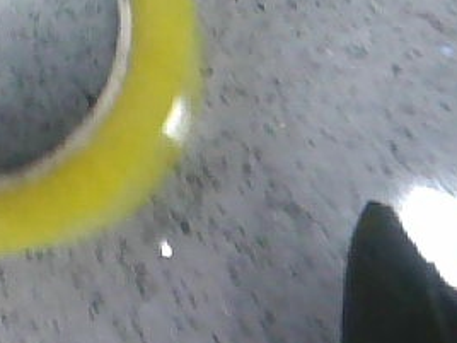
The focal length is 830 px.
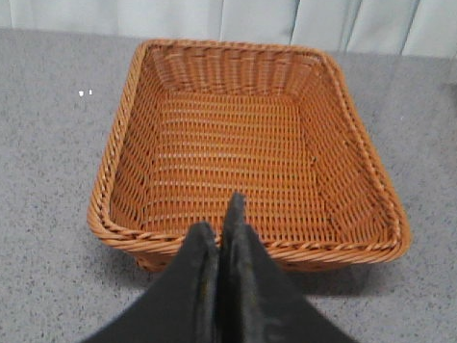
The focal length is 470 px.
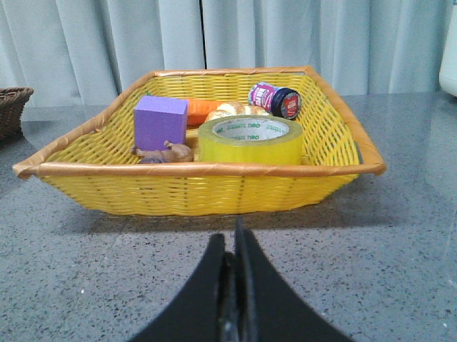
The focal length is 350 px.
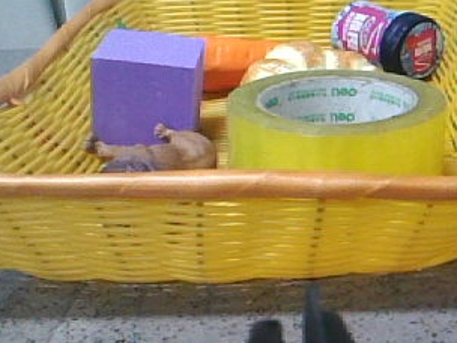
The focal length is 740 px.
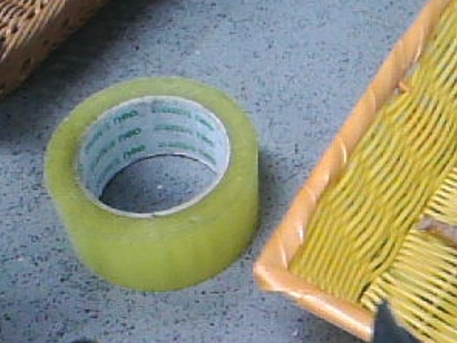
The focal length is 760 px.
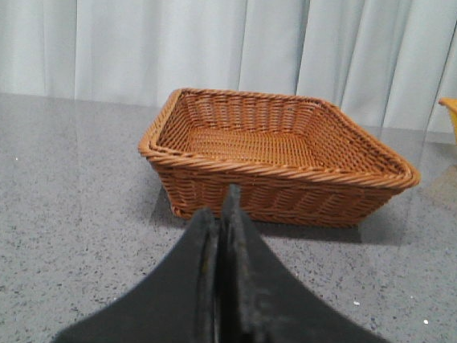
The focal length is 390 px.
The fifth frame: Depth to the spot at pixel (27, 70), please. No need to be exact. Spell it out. forty-eight centimetres
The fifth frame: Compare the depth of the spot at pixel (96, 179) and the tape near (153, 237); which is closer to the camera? the tape near (153, 237)
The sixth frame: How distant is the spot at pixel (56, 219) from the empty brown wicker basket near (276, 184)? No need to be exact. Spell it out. nineteen centimetres
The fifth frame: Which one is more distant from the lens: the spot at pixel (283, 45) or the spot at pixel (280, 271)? the spot at pixel (283, 45)
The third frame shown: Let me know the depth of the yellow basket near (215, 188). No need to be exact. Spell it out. twenty-nine centimetres
